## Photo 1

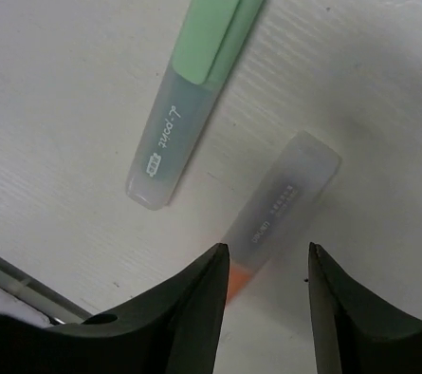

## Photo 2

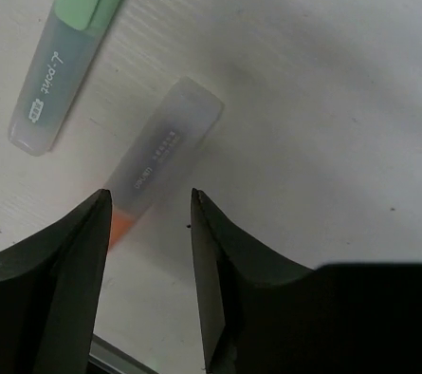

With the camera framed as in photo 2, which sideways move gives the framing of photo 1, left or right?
left
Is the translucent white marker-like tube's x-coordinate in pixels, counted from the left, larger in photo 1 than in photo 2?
yes
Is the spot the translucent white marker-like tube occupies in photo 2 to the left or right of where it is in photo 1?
left
